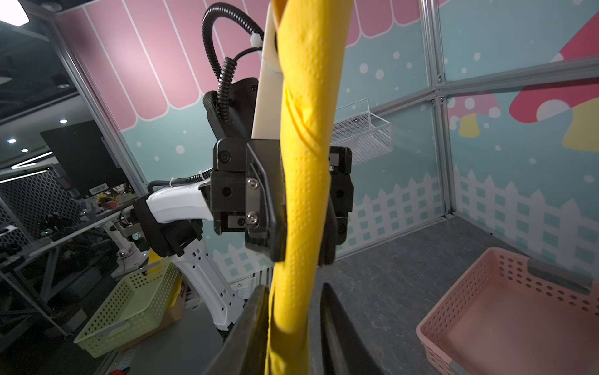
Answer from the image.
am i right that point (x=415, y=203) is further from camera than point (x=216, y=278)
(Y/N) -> Y.
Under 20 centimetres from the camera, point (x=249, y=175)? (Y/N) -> Y.
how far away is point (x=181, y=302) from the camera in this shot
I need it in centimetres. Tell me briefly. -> Maybe 76.8 centimetres.
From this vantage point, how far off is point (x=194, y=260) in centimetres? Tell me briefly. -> The depth is 41.6 centimetres.
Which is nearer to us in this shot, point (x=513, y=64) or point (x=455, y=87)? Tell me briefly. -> Point (x=513, y=64), by the look of it.
